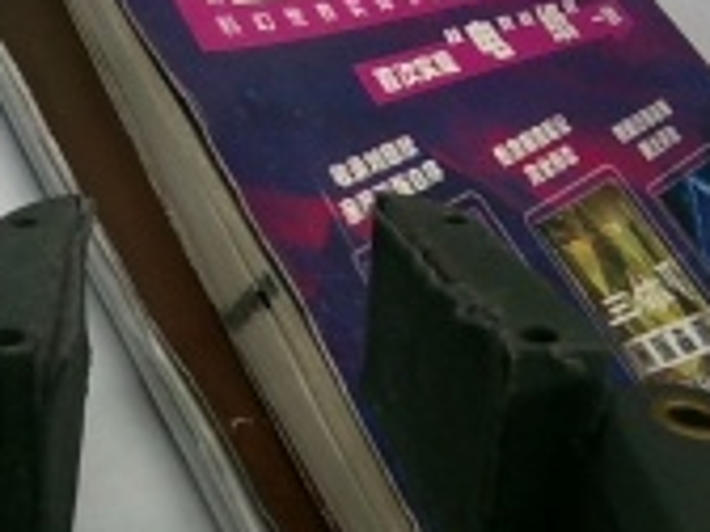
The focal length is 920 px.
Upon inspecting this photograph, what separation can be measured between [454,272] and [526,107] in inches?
5.39

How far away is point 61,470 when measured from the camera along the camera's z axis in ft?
0.25

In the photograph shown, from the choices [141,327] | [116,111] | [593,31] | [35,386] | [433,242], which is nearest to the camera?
[35,386]

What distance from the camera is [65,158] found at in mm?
143

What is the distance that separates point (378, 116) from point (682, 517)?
0.13 metres

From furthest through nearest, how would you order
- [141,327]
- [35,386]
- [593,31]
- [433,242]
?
1. [593,31]
2. [141,327]
3. [433,242]
4. [35,386]

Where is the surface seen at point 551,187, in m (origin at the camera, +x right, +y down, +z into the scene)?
(0.040, -0.017, 0.206)

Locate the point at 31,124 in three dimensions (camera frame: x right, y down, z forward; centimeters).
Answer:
(-5.2, -2.3, 14.1)

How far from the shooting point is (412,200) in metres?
0.10

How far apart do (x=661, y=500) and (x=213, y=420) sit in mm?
76

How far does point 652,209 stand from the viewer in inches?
8.89

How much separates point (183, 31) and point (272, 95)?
0.066 ft

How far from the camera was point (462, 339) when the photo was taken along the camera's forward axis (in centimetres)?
8.4

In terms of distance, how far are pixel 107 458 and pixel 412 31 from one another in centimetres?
12.2

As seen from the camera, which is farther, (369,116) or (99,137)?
(369,116)

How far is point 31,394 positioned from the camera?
0.07 metres

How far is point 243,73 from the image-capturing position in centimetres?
16.6

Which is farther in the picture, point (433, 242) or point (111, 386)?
point (111, 386)

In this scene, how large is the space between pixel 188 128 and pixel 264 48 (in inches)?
1.41

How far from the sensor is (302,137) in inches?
6.54

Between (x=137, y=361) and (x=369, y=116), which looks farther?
(x=369, y=116)

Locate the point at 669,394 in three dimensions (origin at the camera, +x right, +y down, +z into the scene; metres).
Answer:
(0.024, 0.010, 0.079)

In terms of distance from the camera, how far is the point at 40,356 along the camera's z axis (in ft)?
0.23
